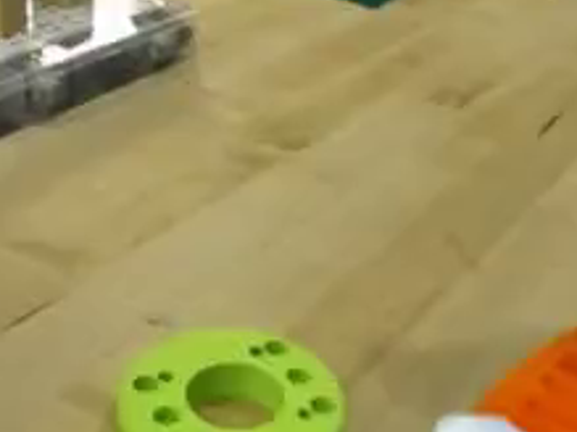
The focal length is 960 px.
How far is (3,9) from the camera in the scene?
0.581 meters

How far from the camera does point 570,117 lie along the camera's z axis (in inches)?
27.27

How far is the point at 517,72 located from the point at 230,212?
33.3cm

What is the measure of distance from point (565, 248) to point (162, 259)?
224mm

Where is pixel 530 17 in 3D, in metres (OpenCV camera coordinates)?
(0.221, -0.181, 0.871)

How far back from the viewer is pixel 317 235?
20.12 inches

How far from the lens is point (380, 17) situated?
2.650 ft

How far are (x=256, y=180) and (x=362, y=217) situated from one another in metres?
0.065

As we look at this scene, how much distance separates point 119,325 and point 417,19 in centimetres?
47.9

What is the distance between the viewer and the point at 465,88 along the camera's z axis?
0.706 m

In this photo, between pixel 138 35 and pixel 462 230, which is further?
pixel 138 35

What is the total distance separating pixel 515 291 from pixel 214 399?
183mm

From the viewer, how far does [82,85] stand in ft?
1.971

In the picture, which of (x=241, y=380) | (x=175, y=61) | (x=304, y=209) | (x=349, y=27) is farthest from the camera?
(x=349, y=27)

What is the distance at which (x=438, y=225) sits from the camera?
535 mm

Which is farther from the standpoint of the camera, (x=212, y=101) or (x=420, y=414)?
(x=212, y=101)

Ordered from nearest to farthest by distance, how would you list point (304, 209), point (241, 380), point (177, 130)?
point (241, 380) < point (304, 209) < point (177, 130)

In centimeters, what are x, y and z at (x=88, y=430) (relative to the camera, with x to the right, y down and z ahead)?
(-7.6, 8.3, 37.3)

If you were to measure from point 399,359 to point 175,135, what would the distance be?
22.4cm

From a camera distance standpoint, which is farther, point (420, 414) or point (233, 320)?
point (233, 320)

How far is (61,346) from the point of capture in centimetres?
41.1

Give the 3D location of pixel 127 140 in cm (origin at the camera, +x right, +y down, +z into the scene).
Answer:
(-9.1, -4.2, 57.1)

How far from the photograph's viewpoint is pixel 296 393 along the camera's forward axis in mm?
374
